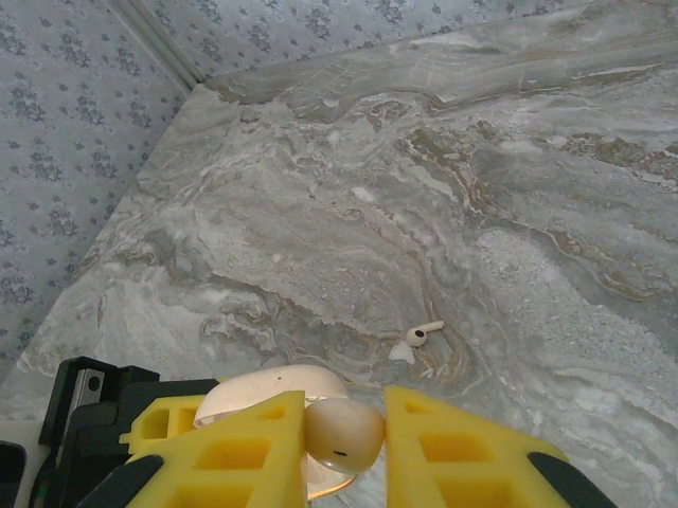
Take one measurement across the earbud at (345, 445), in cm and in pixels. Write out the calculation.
True size: about 1.5 cm
Endpoints: (345, 398), (345, 473)
Size in pixels = 473 - 398 = 75 px
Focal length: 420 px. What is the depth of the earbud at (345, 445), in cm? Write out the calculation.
Depth = focal length * true size / size in pixels = 420 * 1.5 / 75 = 8.4 cm
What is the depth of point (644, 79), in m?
0.363
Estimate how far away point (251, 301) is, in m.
0.428
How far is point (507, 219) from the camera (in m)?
0.351
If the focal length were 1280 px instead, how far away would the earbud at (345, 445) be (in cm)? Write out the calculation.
Depth = focal length * true size / size in pixels = 1280 * 1.5 / 75 = 25.6 cm
